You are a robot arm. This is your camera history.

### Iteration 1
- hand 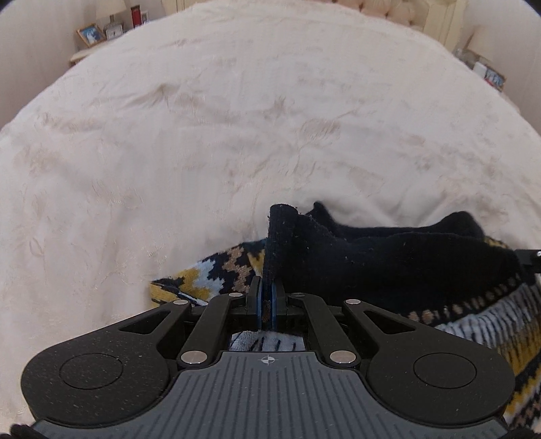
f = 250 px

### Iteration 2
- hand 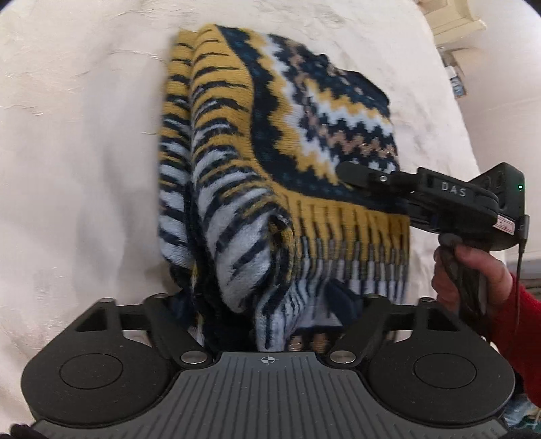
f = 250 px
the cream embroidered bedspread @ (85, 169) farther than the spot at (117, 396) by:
2.2 in
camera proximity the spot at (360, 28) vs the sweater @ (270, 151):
the sweater @ (270, 151)
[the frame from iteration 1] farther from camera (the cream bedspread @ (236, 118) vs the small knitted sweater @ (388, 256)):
the cream bedspread
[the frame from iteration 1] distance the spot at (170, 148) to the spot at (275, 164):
4.2 in
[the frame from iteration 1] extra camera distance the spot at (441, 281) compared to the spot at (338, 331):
3.5 in
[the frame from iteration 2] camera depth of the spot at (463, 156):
26.8 in
